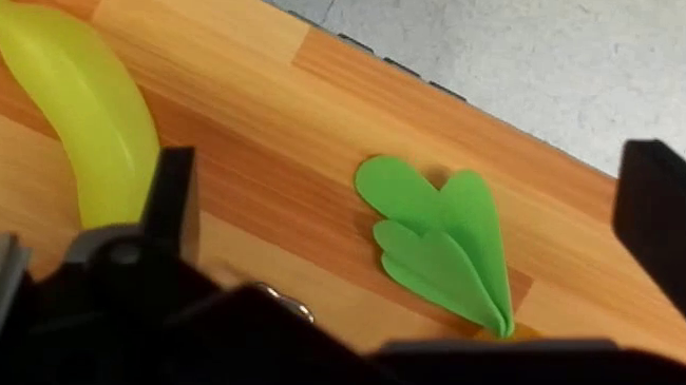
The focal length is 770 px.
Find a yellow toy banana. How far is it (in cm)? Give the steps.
Location: (61, 61)
Endpoints: (42, 112), (122, 63)
Apparent size = sqrt((122 - 42)**2 + (112 - 63)**2) = 94 px
Actual size ~ 3.0 cm
Distance = focal length * actual size / apparent size = 770 * 3.0 / 94 = 24.6 cm
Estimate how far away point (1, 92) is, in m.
0.268
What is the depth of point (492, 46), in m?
0.845
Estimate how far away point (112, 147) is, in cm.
24.4
